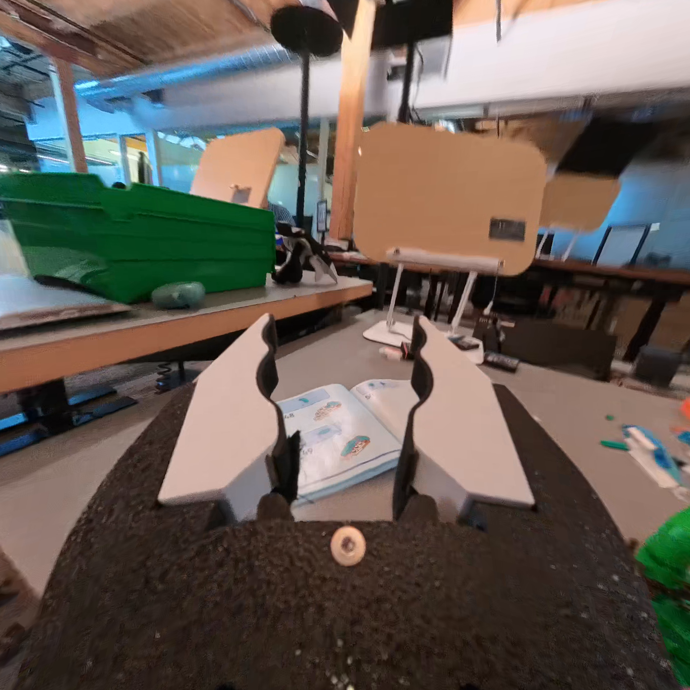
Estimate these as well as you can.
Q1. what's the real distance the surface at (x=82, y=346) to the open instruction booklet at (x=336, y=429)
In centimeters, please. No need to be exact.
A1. It's about 22 cm.

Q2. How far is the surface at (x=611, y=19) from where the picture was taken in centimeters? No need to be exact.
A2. 258 cm.

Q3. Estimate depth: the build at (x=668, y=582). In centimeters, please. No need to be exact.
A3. Roughly 14 cm.

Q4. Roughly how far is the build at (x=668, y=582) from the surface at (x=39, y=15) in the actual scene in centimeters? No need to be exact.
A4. Approximately 713 cm.

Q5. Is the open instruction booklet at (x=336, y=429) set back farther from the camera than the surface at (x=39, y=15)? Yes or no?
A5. no

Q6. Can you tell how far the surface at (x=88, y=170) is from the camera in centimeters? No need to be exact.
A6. Maybe 479 cm.

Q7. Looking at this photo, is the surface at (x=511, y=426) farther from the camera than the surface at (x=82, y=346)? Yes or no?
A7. no

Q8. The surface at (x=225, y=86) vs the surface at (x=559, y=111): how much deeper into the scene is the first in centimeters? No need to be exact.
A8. The surface at (x=225, y=86) sits 133 cm further back.

